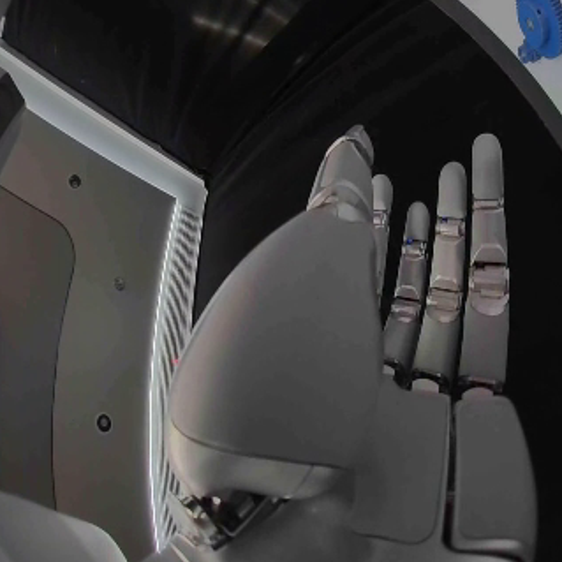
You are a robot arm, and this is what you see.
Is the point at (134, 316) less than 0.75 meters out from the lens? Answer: no
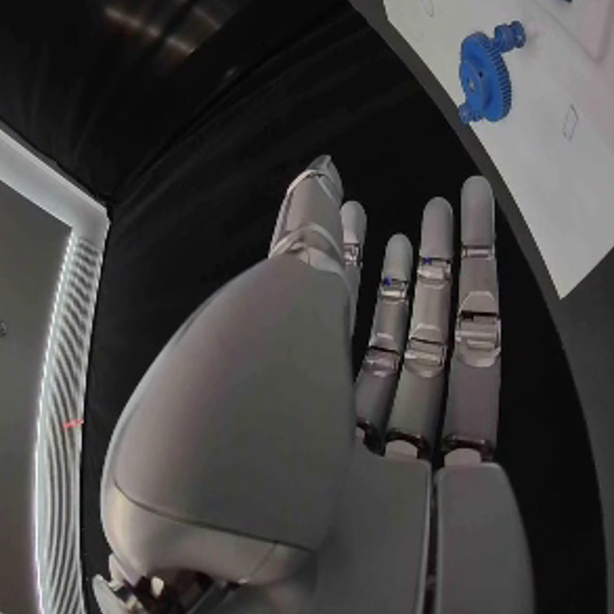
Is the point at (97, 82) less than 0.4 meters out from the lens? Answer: no
